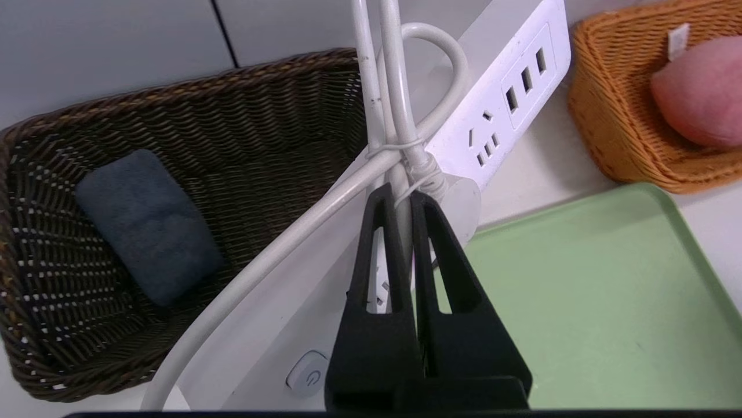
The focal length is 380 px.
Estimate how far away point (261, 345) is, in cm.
16.5
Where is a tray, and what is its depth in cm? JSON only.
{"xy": [608, 302], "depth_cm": 37.6}
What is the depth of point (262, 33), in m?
0.276
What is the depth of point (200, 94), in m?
0.286
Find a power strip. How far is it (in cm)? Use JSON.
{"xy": [505, 98], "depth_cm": 20.6}
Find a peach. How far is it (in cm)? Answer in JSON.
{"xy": [701, 92], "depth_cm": 40.4}
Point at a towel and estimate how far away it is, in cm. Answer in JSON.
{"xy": [148, 223], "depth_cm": 28.9}
